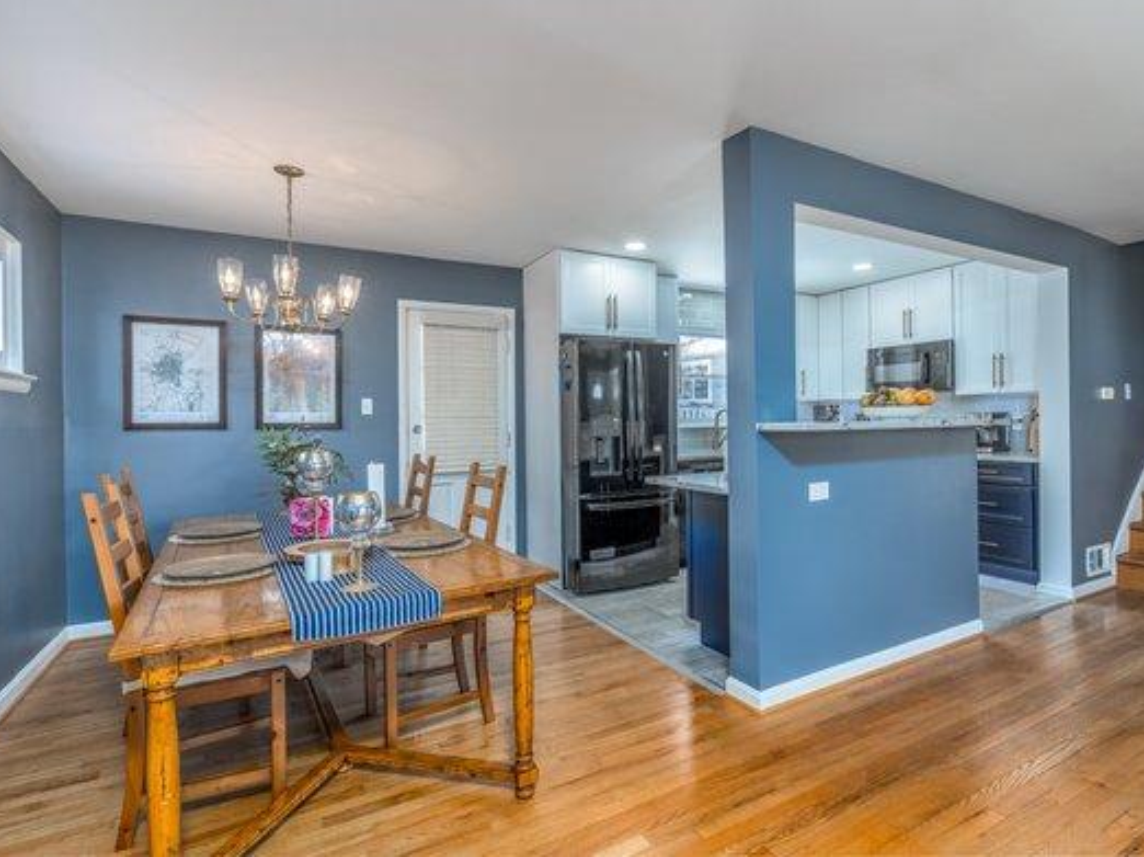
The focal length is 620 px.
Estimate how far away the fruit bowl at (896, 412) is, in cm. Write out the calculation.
Endpoints: (861, 412), (929, 411)
Physical span: about 39.9 cm
Apparent span = sqrt((929 - 861)^2 + (412 - 411)^2) = 68 px
Distance from the camera = focal length * physical span / apparent span = 620 * 39.9 / 68 = 363.8 cm
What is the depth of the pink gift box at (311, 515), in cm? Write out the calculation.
Endpoints: (288, 517), (334, 517)
Physical span: about 18.7 cm
Apparent span = 334 - 288 = 46 px
Distance from the camera = focal length * physical span / apparent span = 620 * 18.7 / 46 = 252.0 cm
